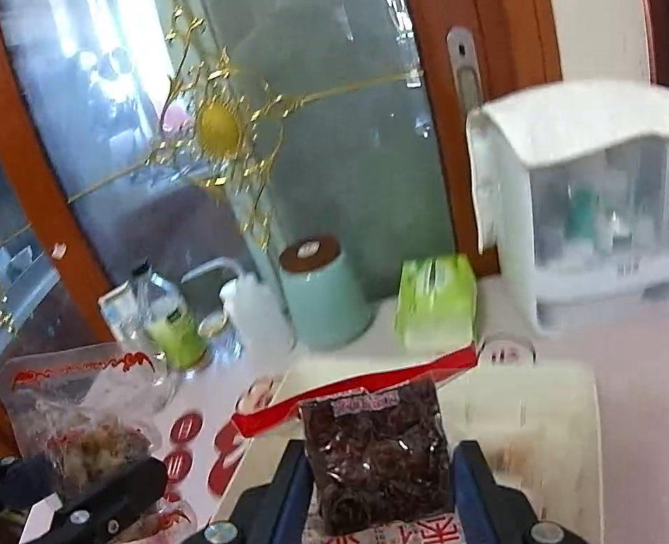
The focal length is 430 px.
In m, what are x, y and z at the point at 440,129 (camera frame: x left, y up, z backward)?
(-0.143, 0.205, -0.572)

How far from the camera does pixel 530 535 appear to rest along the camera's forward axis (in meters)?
0.064

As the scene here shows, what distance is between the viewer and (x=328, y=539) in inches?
3.86

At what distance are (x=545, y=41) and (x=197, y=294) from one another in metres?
0.664

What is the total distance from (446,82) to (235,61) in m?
0.288

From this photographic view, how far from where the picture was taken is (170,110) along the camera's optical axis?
56.9 cm

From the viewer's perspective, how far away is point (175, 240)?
2.212 ft

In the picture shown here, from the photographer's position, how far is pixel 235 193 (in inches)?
25.04

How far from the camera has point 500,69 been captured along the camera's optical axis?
1.681 feet

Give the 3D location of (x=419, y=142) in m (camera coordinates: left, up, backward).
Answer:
(-0.119, 0.192, -0.599)

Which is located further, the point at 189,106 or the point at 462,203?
the point at 462,203

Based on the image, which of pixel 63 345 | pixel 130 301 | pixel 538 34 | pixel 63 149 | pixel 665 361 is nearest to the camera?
pixel 665 361

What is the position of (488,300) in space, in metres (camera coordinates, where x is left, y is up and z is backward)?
(-0.225, -0.039, -0.598)

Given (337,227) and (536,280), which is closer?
(536,280)

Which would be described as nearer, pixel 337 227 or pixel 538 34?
pixel 538 34

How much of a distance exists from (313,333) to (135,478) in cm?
47.0

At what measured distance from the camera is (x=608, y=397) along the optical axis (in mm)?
394

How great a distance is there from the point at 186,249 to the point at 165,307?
0.110 meters

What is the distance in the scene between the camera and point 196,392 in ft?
2.052

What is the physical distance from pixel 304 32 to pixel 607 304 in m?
0.537

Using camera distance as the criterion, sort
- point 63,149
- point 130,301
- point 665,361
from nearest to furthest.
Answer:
point 665,361 < point 63,149 < point 130,301

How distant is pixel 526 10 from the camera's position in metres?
0.452

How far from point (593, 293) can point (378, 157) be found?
351 millimetres
